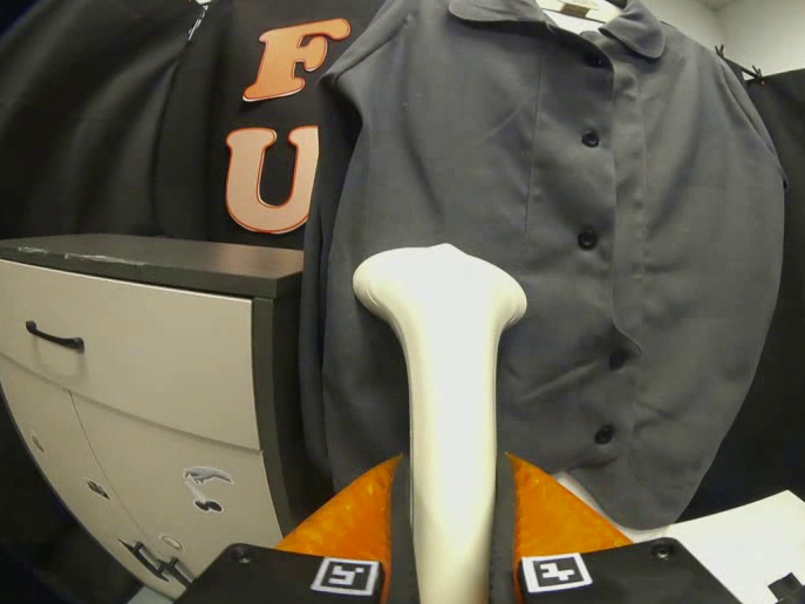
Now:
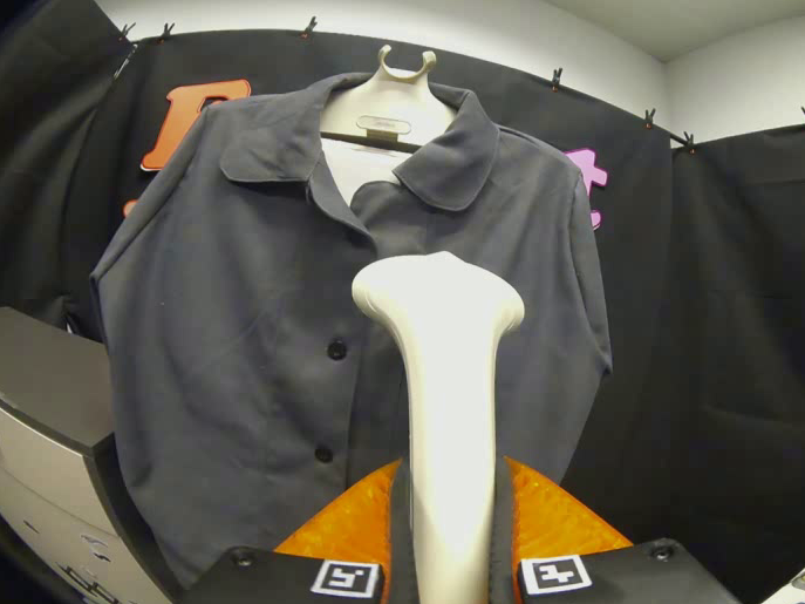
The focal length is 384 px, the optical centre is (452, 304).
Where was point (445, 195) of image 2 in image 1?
[642, 46]
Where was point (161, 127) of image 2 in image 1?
[259, 63]
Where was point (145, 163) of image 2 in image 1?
[248, 95]
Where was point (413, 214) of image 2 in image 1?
[620, 55]
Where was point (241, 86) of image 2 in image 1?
[340, 23]
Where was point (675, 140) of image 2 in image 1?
[746, 72]
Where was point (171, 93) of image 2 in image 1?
[263, 36]
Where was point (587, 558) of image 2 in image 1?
on the gripper
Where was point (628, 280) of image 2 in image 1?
hidden
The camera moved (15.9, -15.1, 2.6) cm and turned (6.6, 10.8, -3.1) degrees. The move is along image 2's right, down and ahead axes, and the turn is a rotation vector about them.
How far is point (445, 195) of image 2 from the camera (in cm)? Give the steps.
In image 1: (642, 46)
Lens distortion: too large to triangulate
Depth ~ 30.3 cm
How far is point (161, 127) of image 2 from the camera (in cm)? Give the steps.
In image 1: (259, 63)
Lens distortion: too large to triangulate
Depth ~ 70.2 cm
